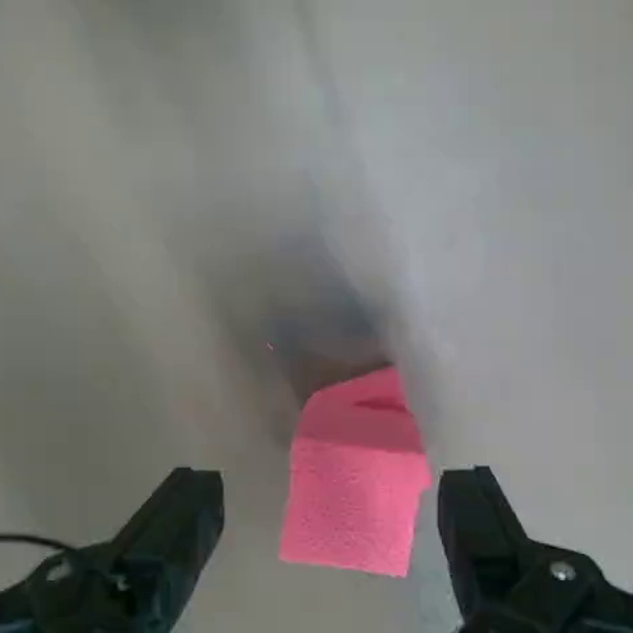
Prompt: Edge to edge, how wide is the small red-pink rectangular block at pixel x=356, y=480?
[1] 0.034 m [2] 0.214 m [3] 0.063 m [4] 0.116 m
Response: 3

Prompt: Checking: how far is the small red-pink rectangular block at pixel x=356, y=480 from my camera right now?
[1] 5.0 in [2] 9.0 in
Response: 2

